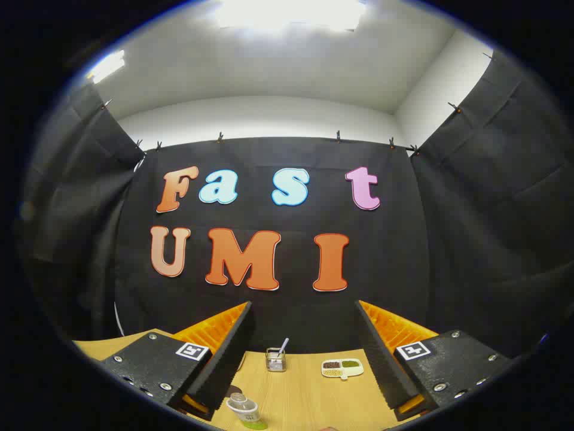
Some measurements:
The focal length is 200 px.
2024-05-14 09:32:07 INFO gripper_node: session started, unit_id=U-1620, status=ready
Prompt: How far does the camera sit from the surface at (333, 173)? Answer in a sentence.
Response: The depth at the surface at (333, 173) is 93.6cm.

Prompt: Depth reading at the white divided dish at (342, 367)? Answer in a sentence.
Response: From the lens, the white divided dish at (342, 367) is about 46.9cm away.

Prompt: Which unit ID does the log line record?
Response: U-1620

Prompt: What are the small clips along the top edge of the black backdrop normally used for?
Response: Holding fabric in place

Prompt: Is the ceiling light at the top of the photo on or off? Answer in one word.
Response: On

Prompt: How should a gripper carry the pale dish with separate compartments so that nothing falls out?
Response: Keep it level, move slowly

